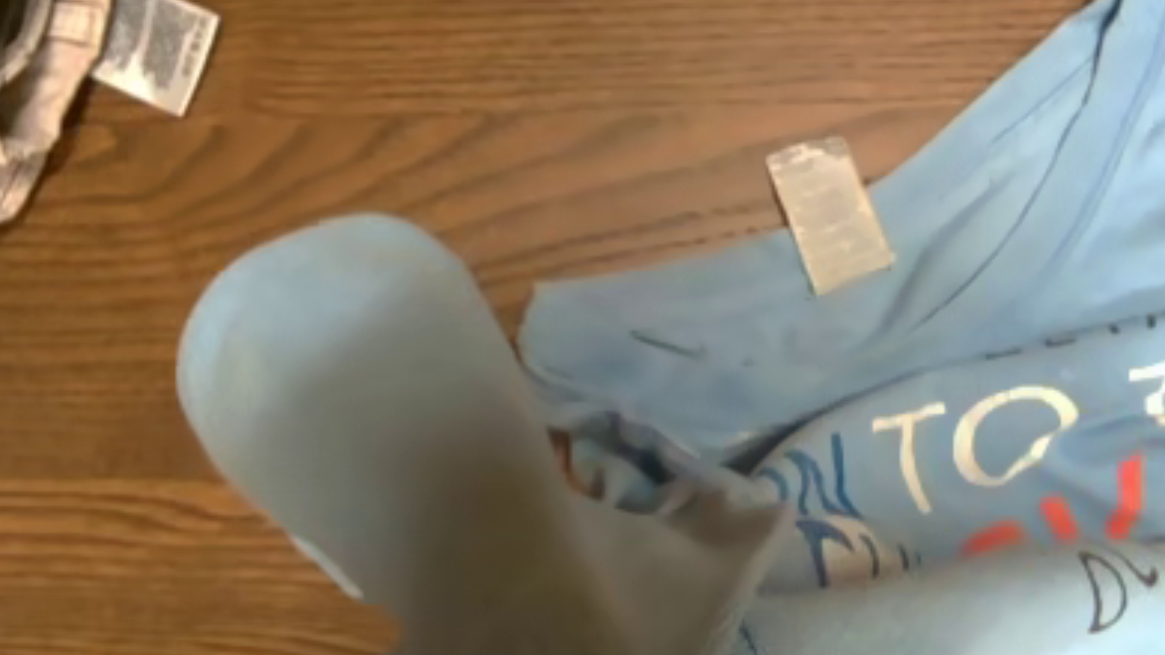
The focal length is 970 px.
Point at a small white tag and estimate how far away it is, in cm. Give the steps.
Pixel: (838, 233)
Endpoints: (800, 142), (856, 277)
Span in pixels = √((856 − 800)² + (277 − 142)²) = 146 px
Real span ≈ 4.7 cm
Distance = focal length × real span / span in pixels = 970 × 4.7 / 146 = 31.2 cm
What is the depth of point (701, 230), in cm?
31.6
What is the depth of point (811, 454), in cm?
31.0
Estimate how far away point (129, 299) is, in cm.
33.1
